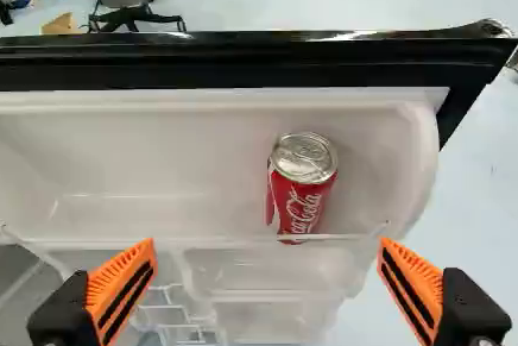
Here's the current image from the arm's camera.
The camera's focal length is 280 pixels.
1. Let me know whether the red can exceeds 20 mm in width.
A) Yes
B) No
A) Yes
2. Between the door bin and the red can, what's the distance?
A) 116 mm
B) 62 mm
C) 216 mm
C) 216 mm
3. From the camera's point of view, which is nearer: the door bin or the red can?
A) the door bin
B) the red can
B) the red can
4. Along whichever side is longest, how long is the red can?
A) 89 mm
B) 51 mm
A) 89 mm
